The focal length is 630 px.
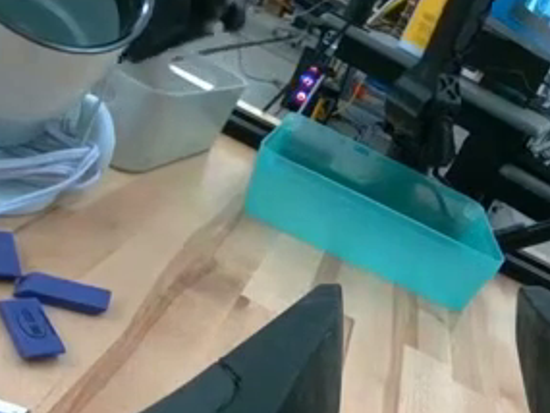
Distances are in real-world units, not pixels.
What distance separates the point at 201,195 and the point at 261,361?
0.513m

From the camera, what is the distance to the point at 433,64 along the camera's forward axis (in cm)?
67.1

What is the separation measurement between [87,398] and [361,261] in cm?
32.3

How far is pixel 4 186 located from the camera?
0.424 metres

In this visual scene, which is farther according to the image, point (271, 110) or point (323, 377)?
point (271, 110)

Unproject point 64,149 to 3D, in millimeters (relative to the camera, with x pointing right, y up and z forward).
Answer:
(-138, 39, 447)

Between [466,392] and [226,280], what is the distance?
184 mm

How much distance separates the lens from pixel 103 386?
306mm

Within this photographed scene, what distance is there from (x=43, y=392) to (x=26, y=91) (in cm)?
20.2

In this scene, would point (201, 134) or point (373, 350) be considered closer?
point (373, 350)

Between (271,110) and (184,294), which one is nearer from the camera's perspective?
(184,294)

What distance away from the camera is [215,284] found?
43.3 centimetres

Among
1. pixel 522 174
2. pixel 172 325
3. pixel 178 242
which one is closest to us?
pixel 172 325

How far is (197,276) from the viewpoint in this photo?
0.432m

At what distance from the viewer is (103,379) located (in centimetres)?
30.9

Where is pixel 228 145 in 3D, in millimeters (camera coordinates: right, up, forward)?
(-52, 74, 775)

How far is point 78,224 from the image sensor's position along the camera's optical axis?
43.5cm

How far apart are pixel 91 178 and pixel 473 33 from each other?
0.432 metres

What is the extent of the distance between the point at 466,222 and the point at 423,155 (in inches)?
4.03

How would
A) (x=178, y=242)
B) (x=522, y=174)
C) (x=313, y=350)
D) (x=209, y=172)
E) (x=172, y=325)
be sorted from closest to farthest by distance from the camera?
(x=313, y=350)
(x=172, y=325)
(x=178, y=242)
(x=209, y=172)
(x=522, y=174)

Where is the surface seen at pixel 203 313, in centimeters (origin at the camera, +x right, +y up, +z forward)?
(-4.1, -6.4, 38.6)

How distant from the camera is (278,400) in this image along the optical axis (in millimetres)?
67

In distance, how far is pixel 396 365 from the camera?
1.385 feet
